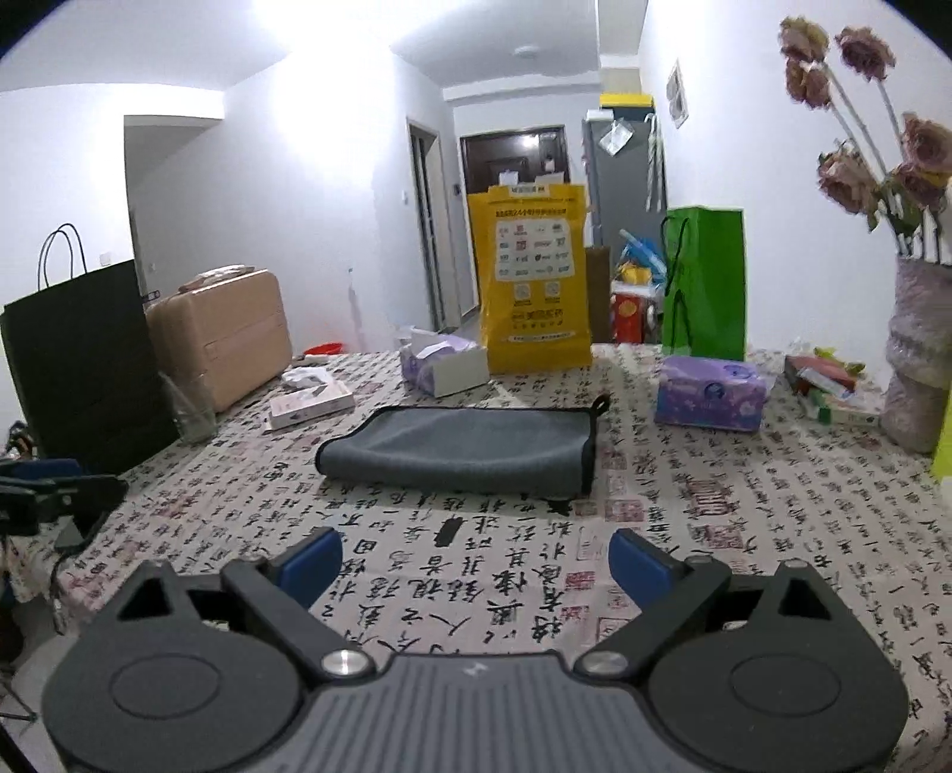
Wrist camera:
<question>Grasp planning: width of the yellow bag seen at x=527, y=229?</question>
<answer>16.6 centimeters</answer>
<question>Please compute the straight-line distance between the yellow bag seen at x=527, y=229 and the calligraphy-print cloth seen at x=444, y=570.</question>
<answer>49.1 centimeters</answer>
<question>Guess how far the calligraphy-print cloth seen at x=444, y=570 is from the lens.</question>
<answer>33.0 centimeters</answer>
